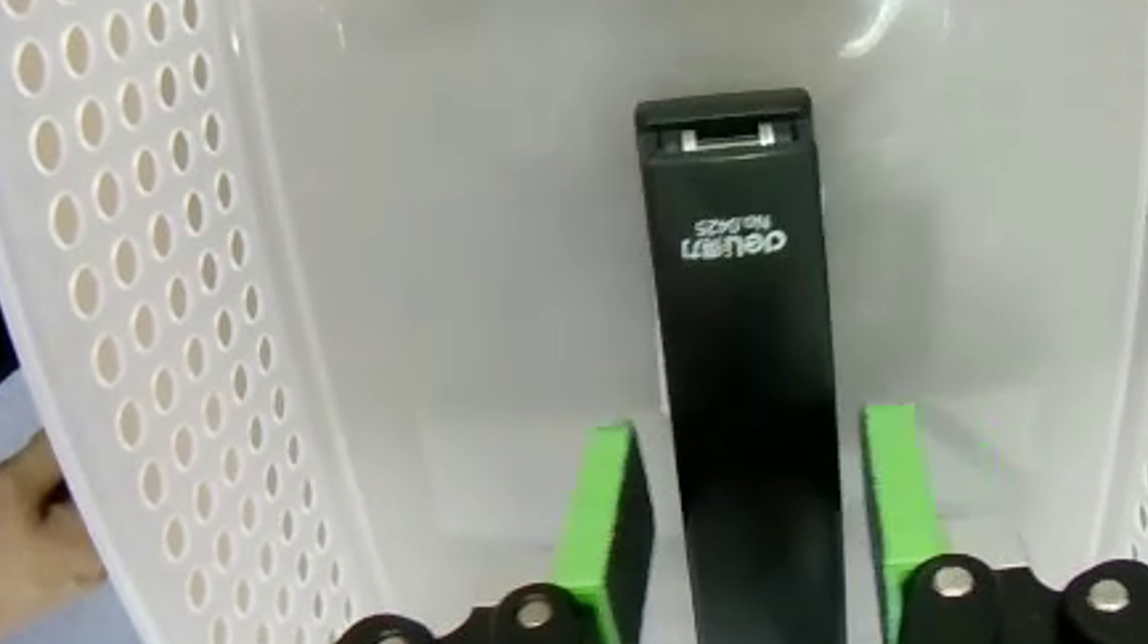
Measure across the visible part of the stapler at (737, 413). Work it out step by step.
Physical size ≈ 2.8 cm
Edges: (671, 421), (837, 403)
Size in pixels = √((837 - 671)² + (421 - 403)²) = 167 px
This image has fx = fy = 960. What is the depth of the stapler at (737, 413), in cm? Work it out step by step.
Depth = focal length × physical size / size in pixels = 960 × 2.8 / 167 = 16.1 cm
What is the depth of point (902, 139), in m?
0.185
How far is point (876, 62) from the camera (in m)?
0.180
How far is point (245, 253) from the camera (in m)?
0.175
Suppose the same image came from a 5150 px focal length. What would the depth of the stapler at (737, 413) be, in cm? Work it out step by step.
Depth = focal length × physical size / size in pixels = 5150 × 2.8 / 167 = 86.3 cm
